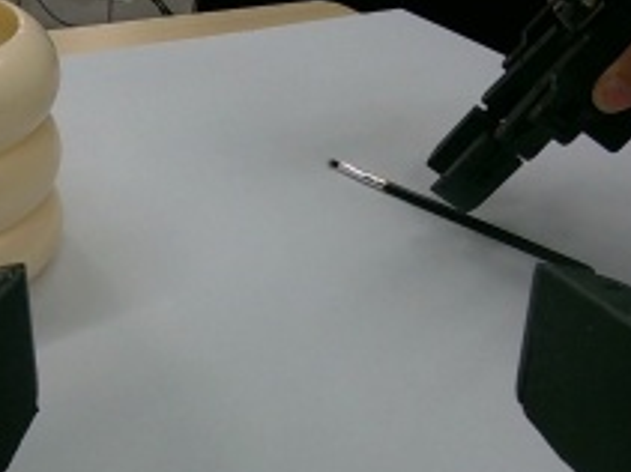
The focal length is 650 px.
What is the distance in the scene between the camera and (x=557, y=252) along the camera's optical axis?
36.7 cm

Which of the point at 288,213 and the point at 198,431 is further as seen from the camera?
the point at 288,213

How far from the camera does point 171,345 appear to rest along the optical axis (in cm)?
24.9

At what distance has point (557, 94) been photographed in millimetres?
290

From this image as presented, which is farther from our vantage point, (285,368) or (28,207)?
(285,368)

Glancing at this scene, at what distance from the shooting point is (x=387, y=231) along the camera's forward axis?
349mm

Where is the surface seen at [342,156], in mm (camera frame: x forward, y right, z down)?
(402, 15, -48)

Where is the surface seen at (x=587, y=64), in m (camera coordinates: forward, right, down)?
(0.284, 0.110, -0.070)

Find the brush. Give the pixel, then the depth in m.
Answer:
(473, 219), 0.371 m

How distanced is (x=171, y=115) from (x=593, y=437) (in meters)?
0.349

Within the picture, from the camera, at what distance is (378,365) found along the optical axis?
267 mm

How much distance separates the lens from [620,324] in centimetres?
8.7

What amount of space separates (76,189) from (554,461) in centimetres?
24.3

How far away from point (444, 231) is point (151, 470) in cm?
21.3

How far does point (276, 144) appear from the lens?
0.398 metres

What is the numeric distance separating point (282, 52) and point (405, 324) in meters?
0.300

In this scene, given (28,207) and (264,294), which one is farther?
(264,294)

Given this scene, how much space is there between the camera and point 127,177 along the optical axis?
0.334 meters
